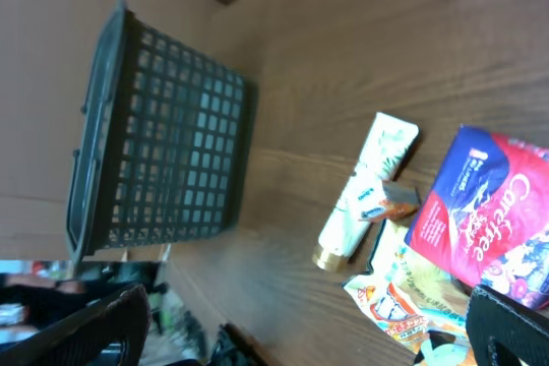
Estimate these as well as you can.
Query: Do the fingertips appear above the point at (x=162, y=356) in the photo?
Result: Yes.
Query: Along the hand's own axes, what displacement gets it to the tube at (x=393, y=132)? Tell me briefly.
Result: Shift 10.4 cm right, 4.0 cm down and 31.5 cm forward.
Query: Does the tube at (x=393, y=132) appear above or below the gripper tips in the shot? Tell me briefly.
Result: In the shot, the tube at (x=393, y=132) is above the gripper tips.
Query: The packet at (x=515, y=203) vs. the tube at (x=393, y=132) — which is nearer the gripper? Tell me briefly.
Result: My pick is the packet.
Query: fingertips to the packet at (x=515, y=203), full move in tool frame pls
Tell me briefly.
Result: Move 16.5 cm right, 5.2 cm down and 15.7 cm forward.
